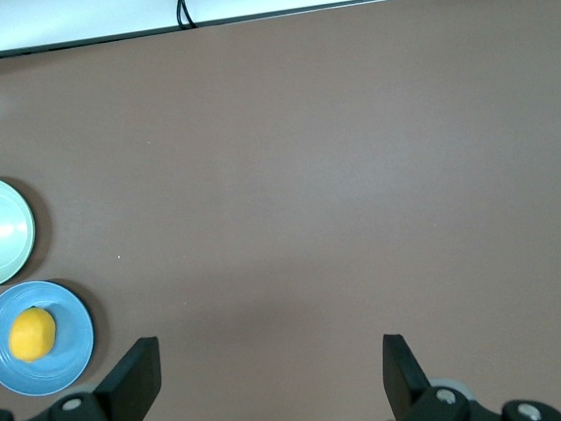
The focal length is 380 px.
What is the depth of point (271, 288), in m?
0.662
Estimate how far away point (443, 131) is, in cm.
65.3
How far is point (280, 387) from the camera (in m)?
0.660
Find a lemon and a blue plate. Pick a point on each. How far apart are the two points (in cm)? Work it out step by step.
Lemon: at (31, 334), depth ~ 61.2 cm
Blue plate: at (69, 345), depth ~ 66.1 cm
Offset in the image plane ~ 4.9 cm
Depth offset = 66.1 - 61.2 = 4.9 cm
Straight-line distance = sqrt(offset in the image plane**2 + depth offset**2) = sqrt(4.9**2 + 4.9**2) = 6.9 cm
